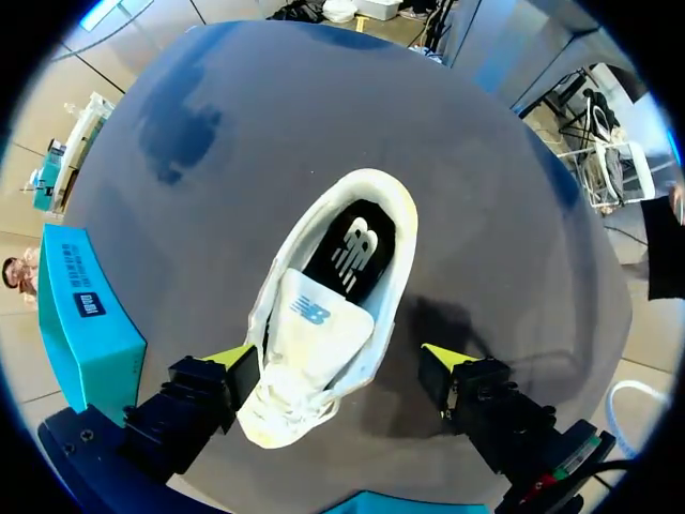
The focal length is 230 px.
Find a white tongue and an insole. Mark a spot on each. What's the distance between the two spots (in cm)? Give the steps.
White tongue: pixel (317, 329), depth: about 14.1 cm
Insole: pixel (348, 262), depth: about 19.0 cm
Difference in the image plane: about 4.8 cm
Depth difference = 19.0 - 14.1 = 4.9 cm
Total distance = sqrt(difference in the image plane^2 + depth difference^2) = sqrt(4.8^2 + 4.9^2) = 6.9 cm
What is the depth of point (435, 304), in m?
0.226
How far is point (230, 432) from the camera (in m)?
0.228
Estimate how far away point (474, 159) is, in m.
0.232
